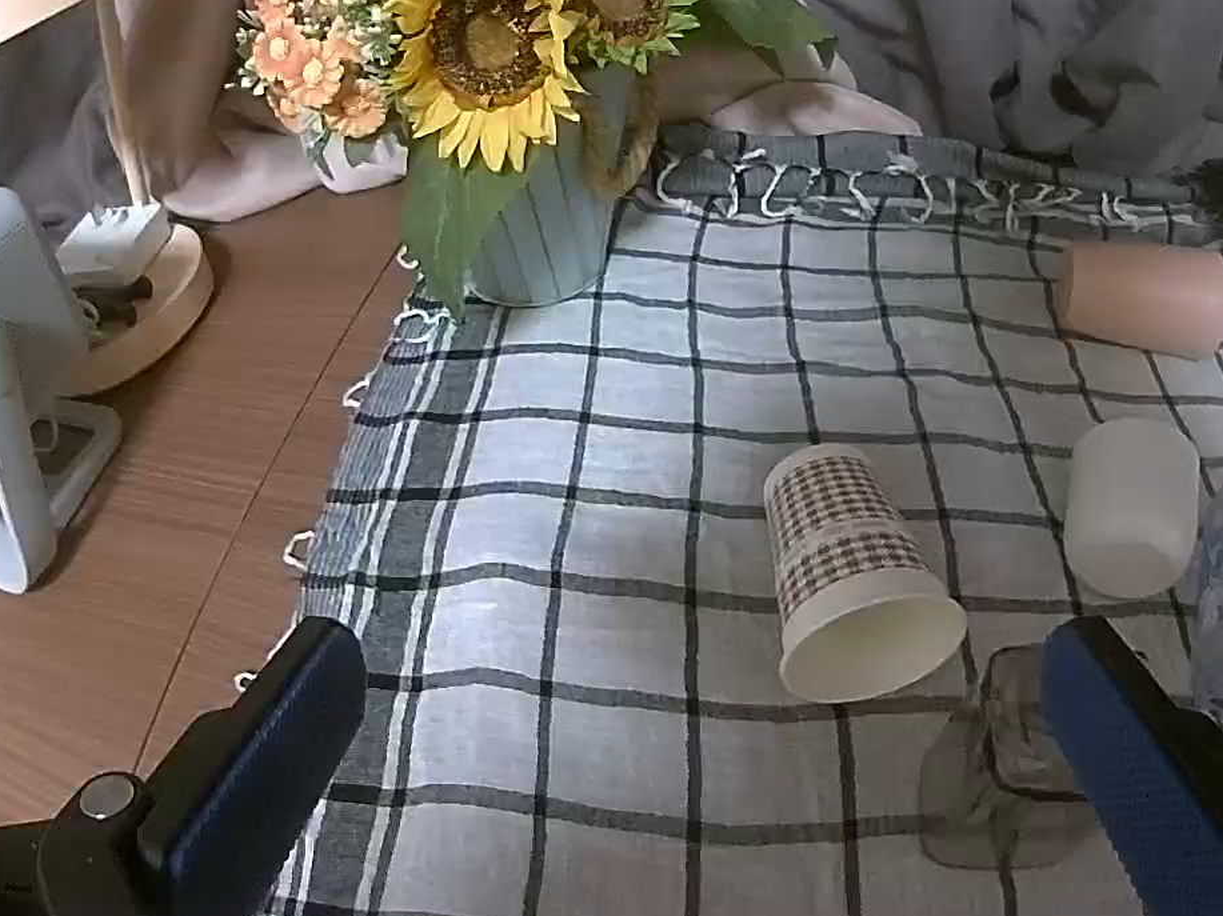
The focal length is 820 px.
[request] Is the sunflower pot located at x=526, y=234 found to the left or right of the patterned paper cup located at x=852, y=574 in this wrist-cam image?
[reply] left
[request] If the patterned paper cup located at x=852, y=574 were picked up and set down at the pink cup located at x=1146, y=300, which way would it have moved across the image: left or right?
[reply] right
[request] Horizontally, relative to the sunflower pot located at x=526, y=234, is the white cup located at x=1128, y=507 left or right in the picture?
[reply] right
[request] Thinking about the patterned paper cup located at x=852, y=574, would the pink cup located at x=1146, y=300 need to go farther away from the camera or closer to the camera to end up in the same spot?
[reply] closer
[request] If the fingers spread to 80 millimetres, is the patterned paper cup located at x=852, y=574 too wide for them?
[reply] No
[request] If the gripper picked up the sunflower pot located at x=526, y=234, would it bring it closer to the camera or farther from the camera to place it at the patterned paper cup located at x=852, y=574?
[reply] closer
[request] For the pink cup located at x=1146, y=300 to reach the white cup located at x=1128, y=507, which vertical direction in the image does it need to move?
[reply] down
[request] Which direction in the image, down or up, should the patterned paper cup located at x=852, y=574 be moved toward the pink cup located at x=1146, y=300?
[reply] up
